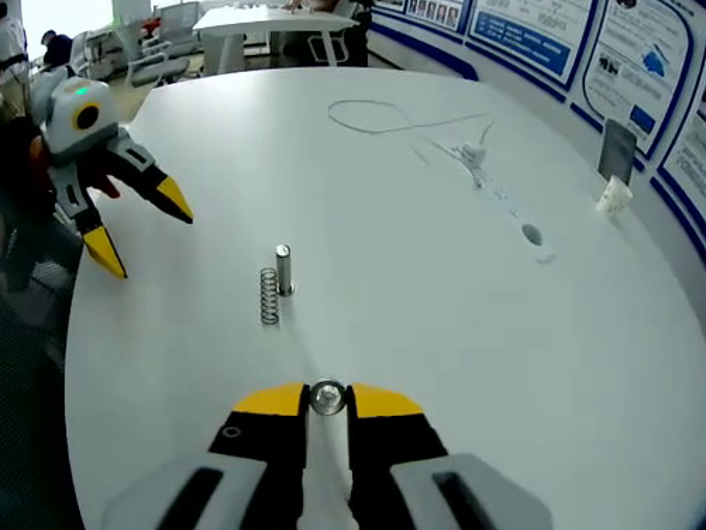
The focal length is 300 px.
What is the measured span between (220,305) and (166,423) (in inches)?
4.69

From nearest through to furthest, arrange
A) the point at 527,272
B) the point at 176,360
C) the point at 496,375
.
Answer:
1. the point at 176,360
2. the point at 496,375
3. the point at 527,272

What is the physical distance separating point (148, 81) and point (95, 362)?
2.316 meters

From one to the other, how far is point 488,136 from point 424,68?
9.468 ft

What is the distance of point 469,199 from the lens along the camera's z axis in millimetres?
402

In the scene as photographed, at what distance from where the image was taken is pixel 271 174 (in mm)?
369

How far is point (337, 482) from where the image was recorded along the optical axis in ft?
0.582

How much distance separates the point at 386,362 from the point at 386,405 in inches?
6.30

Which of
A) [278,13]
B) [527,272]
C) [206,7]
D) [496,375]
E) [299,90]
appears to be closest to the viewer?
[496,375]

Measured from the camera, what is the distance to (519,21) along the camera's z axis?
1420 millimetres

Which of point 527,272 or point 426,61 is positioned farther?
point 426,61

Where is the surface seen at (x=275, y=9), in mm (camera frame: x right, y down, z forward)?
(-680, -2397, 1952)

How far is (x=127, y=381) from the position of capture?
0.186 metres

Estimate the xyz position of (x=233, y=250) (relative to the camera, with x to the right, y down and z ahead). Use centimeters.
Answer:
(-12.3, -1.4, 28.8)

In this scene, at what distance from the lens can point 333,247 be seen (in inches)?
12.20

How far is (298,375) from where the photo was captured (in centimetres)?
22.4

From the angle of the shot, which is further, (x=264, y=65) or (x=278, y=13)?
(x=264, y=65)

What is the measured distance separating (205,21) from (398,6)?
2.450 m

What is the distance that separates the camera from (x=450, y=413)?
8.72 inches

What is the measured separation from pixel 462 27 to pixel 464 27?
20 millimetres

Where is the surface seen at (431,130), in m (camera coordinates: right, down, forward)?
(0.158, -0.257, 0.521)

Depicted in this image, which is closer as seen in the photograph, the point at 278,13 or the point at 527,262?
the point at 527,262

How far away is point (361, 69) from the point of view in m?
0.720
